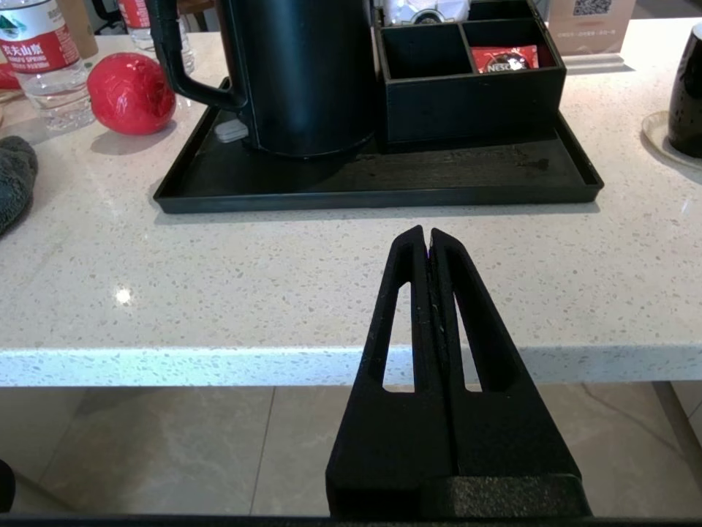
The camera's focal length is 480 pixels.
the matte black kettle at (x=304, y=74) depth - 40 cm.
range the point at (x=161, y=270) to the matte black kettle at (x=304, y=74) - 19 cm.
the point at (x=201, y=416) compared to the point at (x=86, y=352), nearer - The point at (x=86, y=352).
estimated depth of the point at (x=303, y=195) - 38 cm.
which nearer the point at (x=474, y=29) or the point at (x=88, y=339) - The point at (x=88, y=339).
